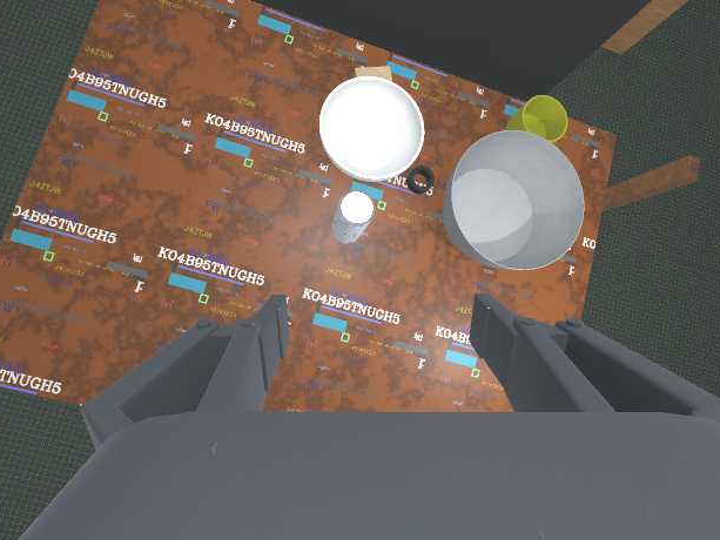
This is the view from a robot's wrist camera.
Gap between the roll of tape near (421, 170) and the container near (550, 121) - 183 mm
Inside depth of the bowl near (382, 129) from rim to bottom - 48 mm
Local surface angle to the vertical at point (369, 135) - 90°
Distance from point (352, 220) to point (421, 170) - 228 mm
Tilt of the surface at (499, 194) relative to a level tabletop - 0°
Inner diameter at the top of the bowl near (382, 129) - 173 mm
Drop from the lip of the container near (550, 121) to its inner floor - 49 mm
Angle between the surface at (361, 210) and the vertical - 90°
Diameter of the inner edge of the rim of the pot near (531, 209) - 230 mm
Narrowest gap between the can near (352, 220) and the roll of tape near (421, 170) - 118 mm
